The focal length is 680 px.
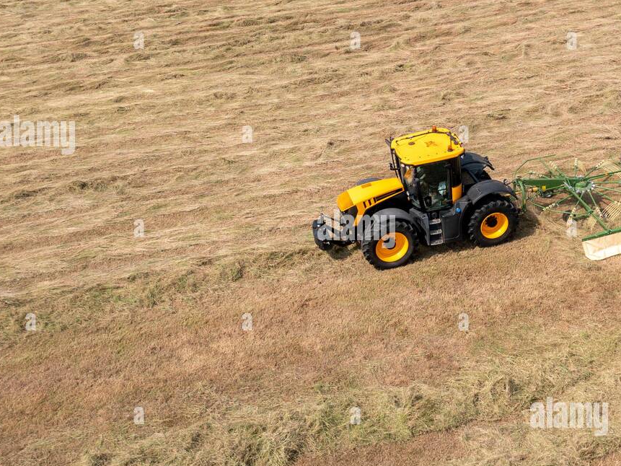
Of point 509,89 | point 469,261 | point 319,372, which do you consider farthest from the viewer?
point 509,89

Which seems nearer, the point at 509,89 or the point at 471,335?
the point at 471,335

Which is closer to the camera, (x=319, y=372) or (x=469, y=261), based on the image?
(x=319, y=372)

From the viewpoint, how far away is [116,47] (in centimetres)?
2068

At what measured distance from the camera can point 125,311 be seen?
10.7m

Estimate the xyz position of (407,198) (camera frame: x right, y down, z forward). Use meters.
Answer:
(1.57, -0.55, 11.05)

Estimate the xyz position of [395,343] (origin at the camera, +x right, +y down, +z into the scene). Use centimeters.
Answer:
(121, 157, 958)

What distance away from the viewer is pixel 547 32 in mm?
20086

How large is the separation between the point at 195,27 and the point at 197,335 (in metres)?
14.1

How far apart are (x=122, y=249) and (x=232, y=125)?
17.6 ft

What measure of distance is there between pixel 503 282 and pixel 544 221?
1.94m

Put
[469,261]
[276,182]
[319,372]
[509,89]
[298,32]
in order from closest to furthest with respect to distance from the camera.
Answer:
[319,372] → [469,261] → [276,182] → [509,89] → [298,32]

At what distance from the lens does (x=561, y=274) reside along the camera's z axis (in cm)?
1055

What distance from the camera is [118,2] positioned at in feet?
77.8

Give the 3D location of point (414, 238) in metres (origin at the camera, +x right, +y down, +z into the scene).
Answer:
(1.67, 0.09, 10.90)

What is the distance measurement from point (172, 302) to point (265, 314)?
5.04ft

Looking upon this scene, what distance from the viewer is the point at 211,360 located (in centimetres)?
962

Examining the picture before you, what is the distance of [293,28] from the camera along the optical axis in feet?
70.0

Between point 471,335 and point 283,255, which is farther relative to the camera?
point 283,255

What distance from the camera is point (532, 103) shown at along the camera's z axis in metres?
16.3

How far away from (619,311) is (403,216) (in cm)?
351

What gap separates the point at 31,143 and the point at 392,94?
8658 millimetres

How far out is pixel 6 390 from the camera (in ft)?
30.9
